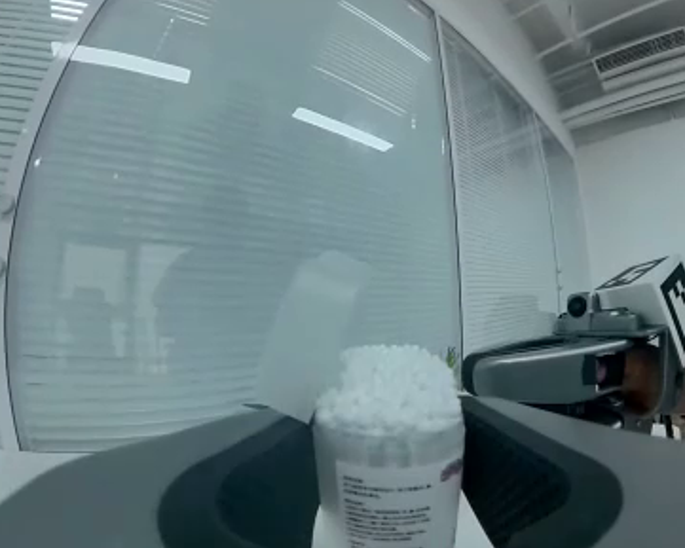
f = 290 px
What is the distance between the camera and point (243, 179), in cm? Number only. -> 55.0
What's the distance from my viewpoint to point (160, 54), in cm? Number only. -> 45.3
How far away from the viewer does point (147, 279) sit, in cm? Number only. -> 45.2
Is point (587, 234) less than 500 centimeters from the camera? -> yes
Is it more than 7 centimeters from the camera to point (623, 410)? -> yes
